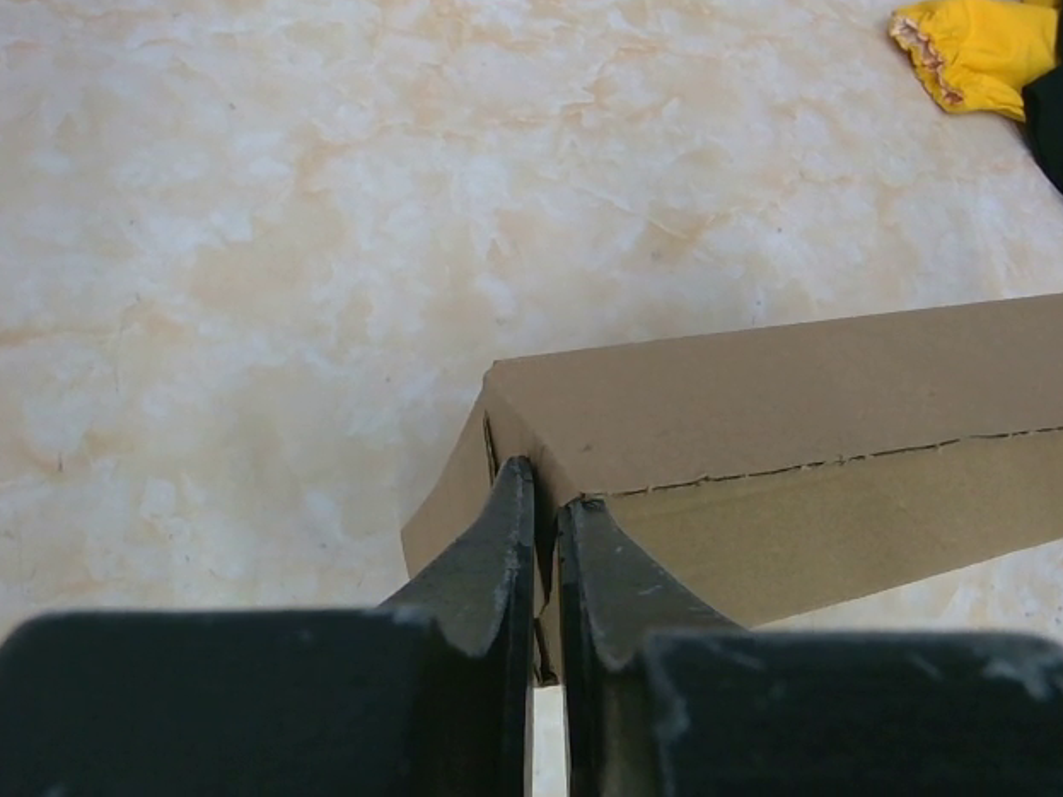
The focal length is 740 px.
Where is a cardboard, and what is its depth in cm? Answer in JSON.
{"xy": [823, 459], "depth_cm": 14.1}
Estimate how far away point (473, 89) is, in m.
0.408
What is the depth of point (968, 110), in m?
0.514
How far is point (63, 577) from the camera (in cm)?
28.7
